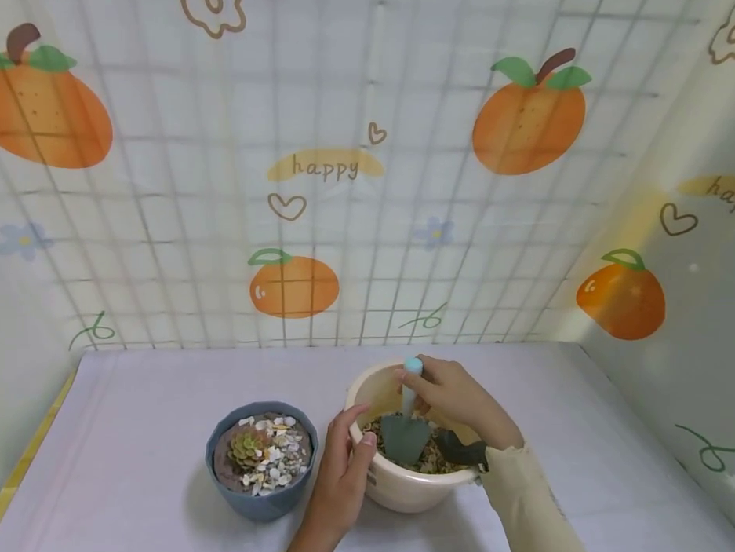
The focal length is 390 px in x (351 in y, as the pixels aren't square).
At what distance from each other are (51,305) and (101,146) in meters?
0.338

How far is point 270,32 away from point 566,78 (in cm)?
36.0

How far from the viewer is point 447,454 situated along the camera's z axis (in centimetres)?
45.2

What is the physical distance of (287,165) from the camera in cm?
52.1

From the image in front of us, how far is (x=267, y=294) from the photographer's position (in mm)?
673

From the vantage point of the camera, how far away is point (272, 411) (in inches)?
20.90

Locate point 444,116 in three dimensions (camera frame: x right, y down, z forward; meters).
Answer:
(0.098, -0.227, 0.509)

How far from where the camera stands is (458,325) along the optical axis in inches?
32.01

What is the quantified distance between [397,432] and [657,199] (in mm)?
563

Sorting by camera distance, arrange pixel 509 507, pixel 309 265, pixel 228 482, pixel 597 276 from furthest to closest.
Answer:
pixel 597 276, pixel 309 265, pixel 228 482, pixel 509 507

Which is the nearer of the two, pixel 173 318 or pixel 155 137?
pixel 155 137

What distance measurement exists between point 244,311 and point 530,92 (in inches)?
22.83

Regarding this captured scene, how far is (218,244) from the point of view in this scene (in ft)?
1.971

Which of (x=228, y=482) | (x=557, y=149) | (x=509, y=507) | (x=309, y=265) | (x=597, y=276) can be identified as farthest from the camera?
(x=597, y=276)

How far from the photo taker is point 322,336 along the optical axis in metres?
0.782

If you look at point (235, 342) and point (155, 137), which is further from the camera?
point (235, 342)

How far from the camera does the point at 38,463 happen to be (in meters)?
0.541

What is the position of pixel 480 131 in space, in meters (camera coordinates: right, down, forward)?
(0.147, -0.210, 0.525)

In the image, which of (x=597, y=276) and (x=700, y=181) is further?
(x=597, y=276)

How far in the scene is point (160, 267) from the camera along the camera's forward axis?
2.016 feet

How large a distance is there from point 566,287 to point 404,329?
318mm

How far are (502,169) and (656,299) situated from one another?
37.9 cm

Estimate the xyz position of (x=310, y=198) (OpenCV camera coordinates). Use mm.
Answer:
(-85, -125, 562)
